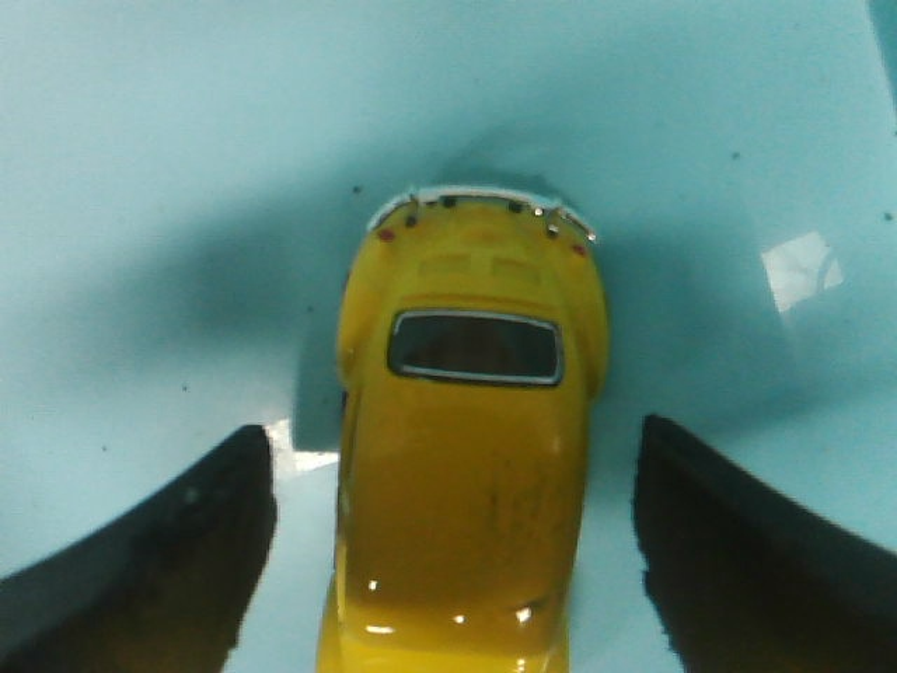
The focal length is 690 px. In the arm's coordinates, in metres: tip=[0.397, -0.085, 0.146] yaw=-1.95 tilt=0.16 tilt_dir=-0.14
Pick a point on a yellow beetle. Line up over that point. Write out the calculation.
Yellow beetle: at (471, 342)
Spot straight below the gripper: (447, 505)
Error right in the image ~ 0.002 m
Error up in the image ~ 0.030 m
Image right, in the arm's axes = (cos(yaw), sin(yaw)) = (cos(-1.95), sin(-1.95)) = (-0.370, -0.929)
Image up, in the arm's axes = (-sin(yaw), cos(yaw)) = (0.929, -0.370)
Move = error right * image right + error up * image up = 0.002 * (-0.370, -0.929) + 0.030 * (0.929, -0.370) = (0.027, -0.013) m
Target = tip + move = (0.397, -0.085) + (0.027, -0.013) = (0.424, -0.098) m
Distance to move = sqrt(0.027**2 + (-0.013)**2) = 0.030 m
Lined up before moving (within 0.02 m)? 0.030 >= 0.02, so no
